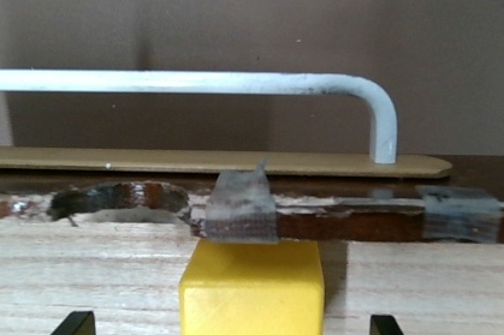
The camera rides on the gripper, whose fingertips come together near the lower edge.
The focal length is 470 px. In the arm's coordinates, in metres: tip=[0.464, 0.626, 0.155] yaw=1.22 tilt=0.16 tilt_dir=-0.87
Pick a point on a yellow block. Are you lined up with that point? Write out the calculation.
Yellow block: at (249, 298)
Going straight down, the gripper lands at: (236, 325)
Gap right in the picture ≈ 0.005 m
Gap up in the picture ≈ 0.013 m
Picture right, in the arm's axes = (cos(yaw), sin(yaw)) = (cos(1.22), sin(1.22)) = (0.344, 0.939)
Picture up, in the arm's axes = (-sin(yaw), cos(yaw)) = (-0.939, 0.344)
Move = gap right × picture right + gap up × picture up = 0.005 × (0.344, 0.939) + 0.013 × (-0.939, 0.344) = (-0.010, 0.009) m
New position = tip + move = (0.464, 0.626) + (-0.010, 0.009) = (0.454, 0.635) m
Length of the move = √((-0.010)² + 0.009²) = 0.013 m
Lined up (within 0.02 m)? 0.013 < 0.02, so yes
